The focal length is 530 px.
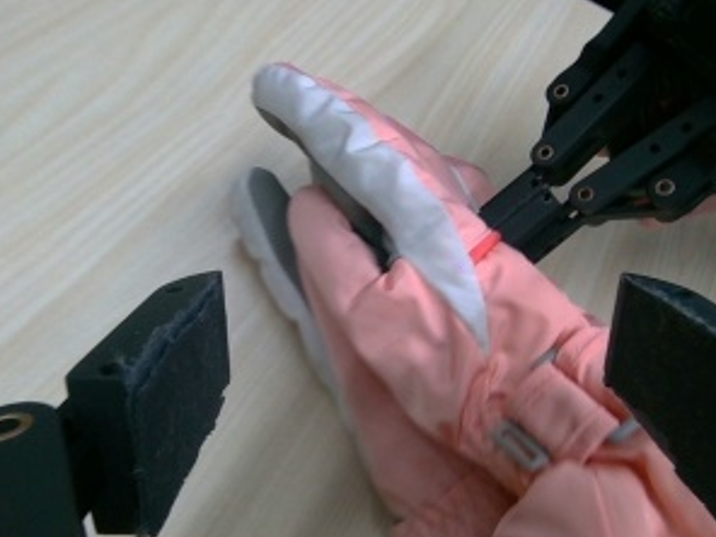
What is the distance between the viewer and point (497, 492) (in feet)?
0.530

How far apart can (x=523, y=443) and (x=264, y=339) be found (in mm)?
105

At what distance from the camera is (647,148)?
0.159m

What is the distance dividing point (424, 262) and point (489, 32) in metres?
0.243

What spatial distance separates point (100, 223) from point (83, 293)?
0.032 metres

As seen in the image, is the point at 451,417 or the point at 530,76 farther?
the point at 530,76

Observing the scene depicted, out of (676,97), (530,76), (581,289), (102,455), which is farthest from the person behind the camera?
(530,76)

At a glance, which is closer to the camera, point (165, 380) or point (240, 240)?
point (165, 380)

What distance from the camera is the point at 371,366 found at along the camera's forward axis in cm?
15.9

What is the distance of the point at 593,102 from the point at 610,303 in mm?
109

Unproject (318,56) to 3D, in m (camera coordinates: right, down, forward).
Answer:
(-0.022, -0.119, 0.295)

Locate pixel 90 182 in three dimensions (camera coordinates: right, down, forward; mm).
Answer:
(-113, -36, 225)

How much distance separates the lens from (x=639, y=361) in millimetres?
87

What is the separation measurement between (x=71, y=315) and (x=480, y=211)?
0.505 feet

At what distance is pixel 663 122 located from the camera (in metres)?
0.175

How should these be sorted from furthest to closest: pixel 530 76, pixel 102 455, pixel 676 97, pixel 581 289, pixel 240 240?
pixel 530 76 > pixel 581 289 > pixel 240 240 > pixel 676 97 > pixel 102 455

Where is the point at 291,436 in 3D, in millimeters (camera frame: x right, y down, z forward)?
(-24, 60, 188)

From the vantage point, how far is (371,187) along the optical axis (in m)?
0.161

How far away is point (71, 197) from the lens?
0.722 feet

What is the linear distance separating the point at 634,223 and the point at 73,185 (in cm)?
27.1

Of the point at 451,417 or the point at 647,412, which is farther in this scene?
the point at 451,417

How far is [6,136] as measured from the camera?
229 mm

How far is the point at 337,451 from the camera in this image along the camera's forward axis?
18.9cm
